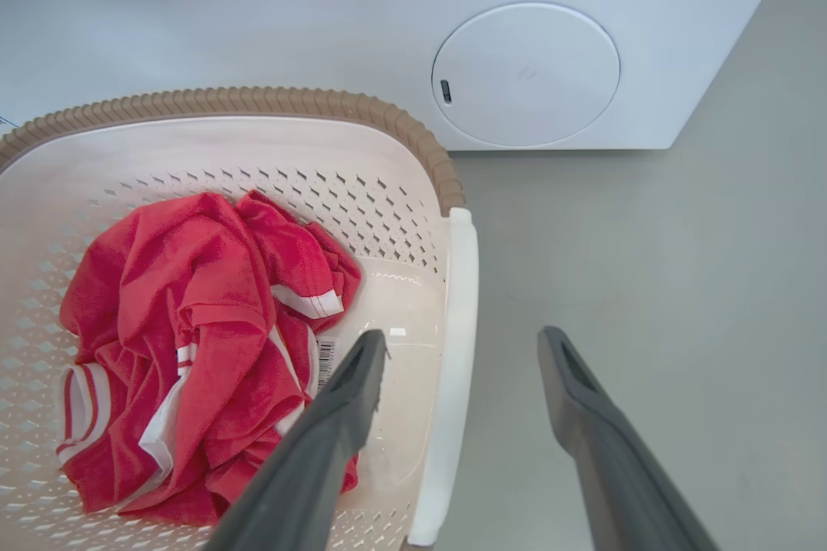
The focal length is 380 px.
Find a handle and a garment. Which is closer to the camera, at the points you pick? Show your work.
Handle: pixel (640, 515), depth ~ 6.0 cm
Garment: pixel (211, 284), depth ~ 22.0 cm
Compare the depths: 6.0 < 22.0
Closer to the camera: handle
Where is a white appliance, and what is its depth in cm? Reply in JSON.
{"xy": [575, 73], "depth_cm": 23.4}
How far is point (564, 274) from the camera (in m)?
0.282
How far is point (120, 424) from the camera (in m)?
0.214
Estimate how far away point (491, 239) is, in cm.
29.5
